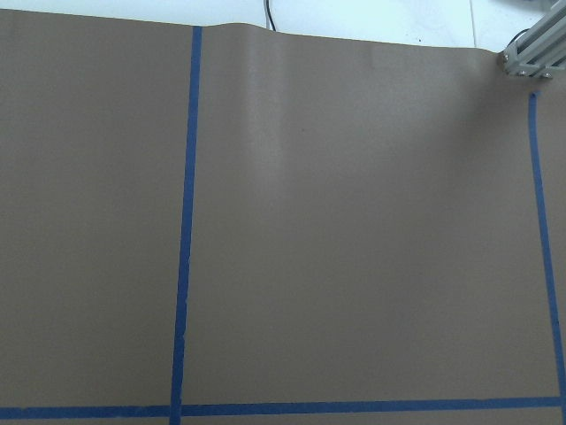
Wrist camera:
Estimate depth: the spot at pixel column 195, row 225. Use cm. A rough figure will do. 41 cm
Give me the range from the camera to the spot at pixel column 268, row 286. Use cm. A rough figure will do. 41 cm
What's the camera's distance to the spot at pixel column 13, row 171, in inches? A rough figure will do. 16 in
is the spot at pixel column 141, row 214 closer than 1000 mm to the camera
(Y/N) Y
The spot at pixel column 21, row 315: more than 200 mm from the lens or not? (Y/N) Y
